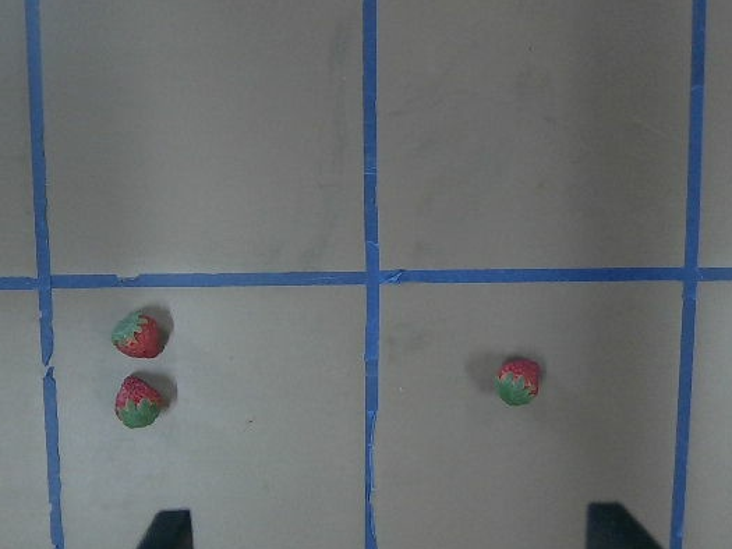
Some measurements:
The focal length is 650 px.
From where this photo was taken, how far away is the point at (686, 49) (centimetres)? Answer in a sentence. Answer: In this image, the depth of the point at (686, 49) is roughly 48.1 centimetres.
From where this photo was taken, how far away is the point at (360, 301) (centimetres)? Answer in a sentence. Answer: In this image, the depth of the point at (360, 301) is roughly 48.6 centimetres.
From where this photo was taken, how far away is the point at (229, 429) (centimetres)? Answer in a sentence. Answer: In this image, the depth of the point at (229, 429) is roughly 48.9 centimetres.
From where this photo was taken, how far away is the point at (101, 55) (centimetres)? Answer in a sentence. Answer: In this image, the depth of the point at (101, 55) is roughly 46.2 centimetres.
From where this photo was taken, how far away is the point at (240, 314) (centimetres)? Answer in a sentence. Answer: In this image, the depth of the point at (240, 314) is roughly 48.2 centimetres.
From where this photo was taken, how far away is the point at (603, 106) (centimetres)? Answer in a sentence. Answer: In this image, the depth of the point at (603, 106) is roughly 48.2 centimetres.
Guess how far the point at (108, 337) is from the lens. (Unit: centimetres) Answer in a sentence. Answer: In this image, the depth of the point at (108, 337) is roughly 47.9 centimetres.
